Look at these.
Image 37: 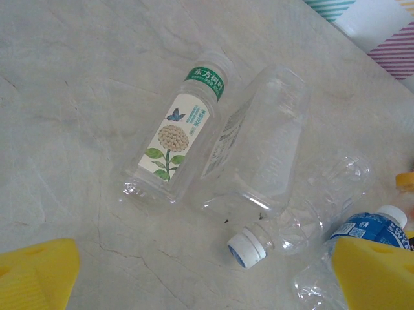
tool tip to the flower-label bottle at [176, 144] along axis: 11.1 centimeters
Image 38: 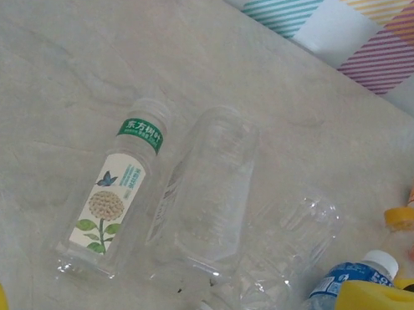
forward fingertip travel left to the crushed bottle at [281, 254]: 14.1 centimeters
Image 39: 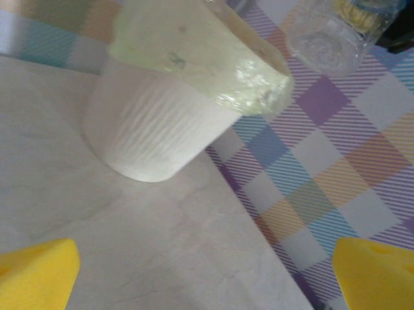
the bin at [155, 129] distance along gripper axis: 29.2 centimeters
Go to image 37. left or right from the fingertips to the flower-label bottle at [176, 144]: left
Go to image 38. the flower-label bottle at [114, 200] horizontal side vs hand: left
